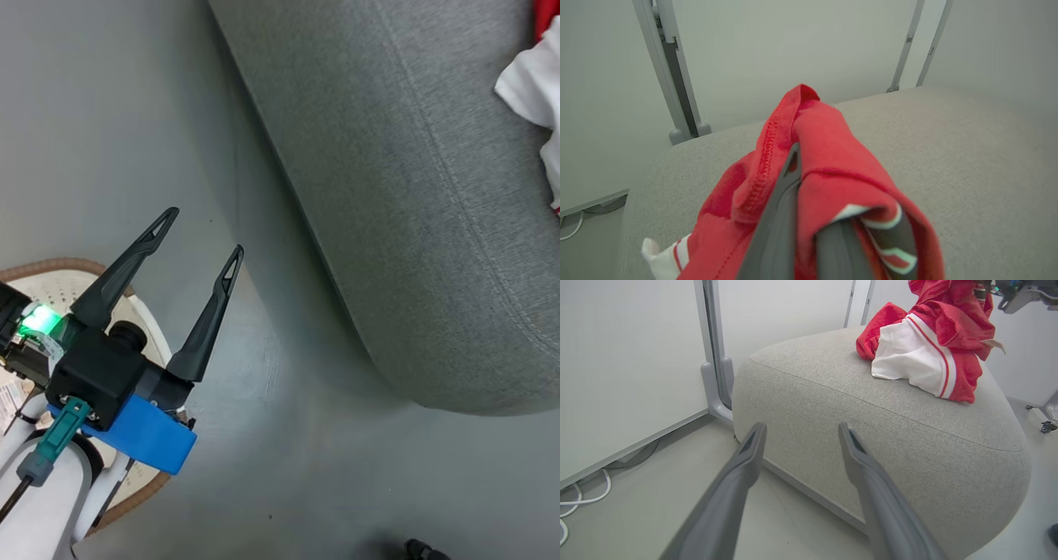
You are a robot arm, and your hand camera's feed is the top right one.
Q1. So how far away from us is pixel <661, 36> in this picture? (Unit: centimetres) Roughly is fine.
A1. 45 centimetres

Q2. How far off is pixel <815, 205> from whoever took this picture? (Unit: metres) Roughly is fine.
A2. 0.06 metres

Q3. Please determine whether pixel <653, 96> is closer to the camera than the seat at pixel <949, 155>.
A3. no

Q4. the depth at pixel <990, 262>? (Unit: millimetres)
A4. 197 millimetres

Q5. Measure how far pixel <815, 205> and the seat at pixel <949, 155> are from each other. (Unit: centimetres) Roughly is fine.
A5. 38 centimetres

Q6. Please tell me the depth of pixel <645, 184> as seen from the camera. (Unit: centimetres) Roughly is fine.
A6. 28 centimetres

